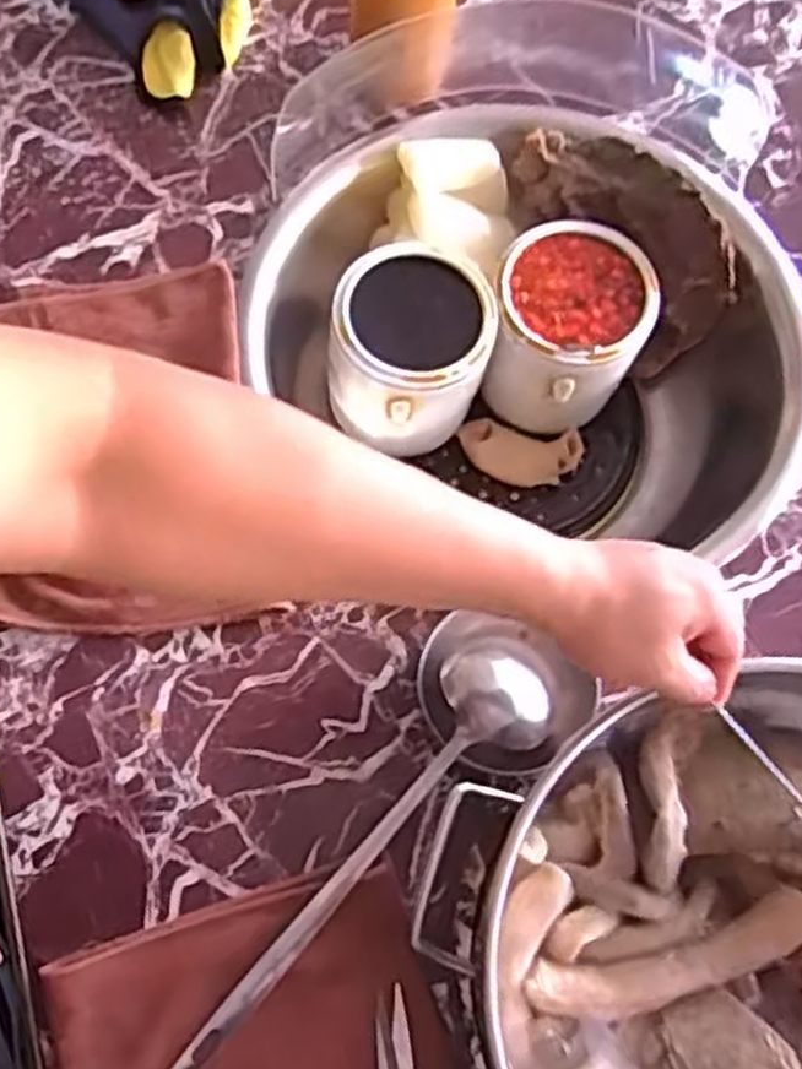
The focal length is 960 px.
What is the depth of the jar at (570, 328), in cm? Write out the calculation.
Edges: (562, 220), (562, 434)
Actual size ≈ 17.8 cm
Size in pixels = 434 − 220 = 214 px
Distance = focal length × actual size / size in pixels = 960 × 17.8 / 214 = 79.9 cm
